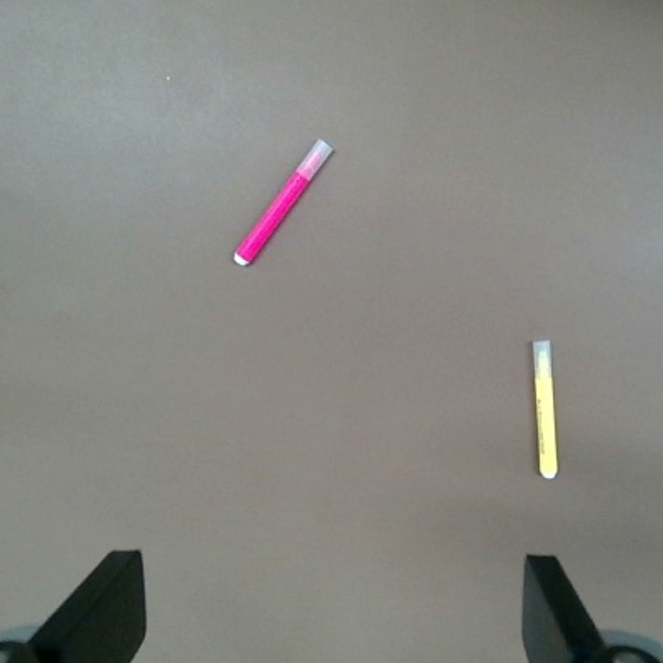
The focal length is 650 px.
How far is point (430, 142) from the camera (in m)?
0.580
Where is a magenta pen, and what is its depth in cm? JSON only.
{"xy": [319, 154], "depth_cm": 57.7}
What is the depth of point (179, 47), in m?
0.568
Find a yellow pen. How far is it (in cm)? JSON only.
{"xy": [540, 348], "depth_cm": 60.5}
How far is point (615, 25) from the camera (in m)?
0.567
